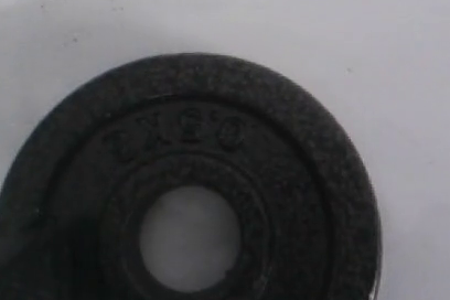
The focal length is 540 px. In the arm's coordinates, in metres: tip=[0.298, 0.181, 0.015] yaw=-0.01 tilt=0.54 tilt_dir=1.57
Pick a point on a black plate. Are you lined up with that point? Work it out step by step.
Black plate: at (285, 141)
Spot straight below the gripper: (278, 258)
Offset right in the picture ≈ 0.001 m
Offset up in the picture ≈ 0.025 m
Picture right, in the arm's axes = (cos(yaw), sin(yaw)) = (cos(-0.01), sin(-0.01)) = (1.000, -0.010)
Picture up, in the arm's axes = (-sin(yaw), cos(yaw)) = (0.010, 1.000)
Move = offset right * picture right + offset up * picture up = 0.001 * (1.000, -0.010) + 0.025 * (0.010, 1.000) = (0.001, 0.025) m
Goal = tip + move = (0.298, 0.181) + (0.001, 0.025) = (0.299, 0.206) m
Distance to move = sqrt(0.001^2 + 0.025^2) = 0.025 m
Lined up (within 0.02 m)? 0.025 >= 0.02, so no
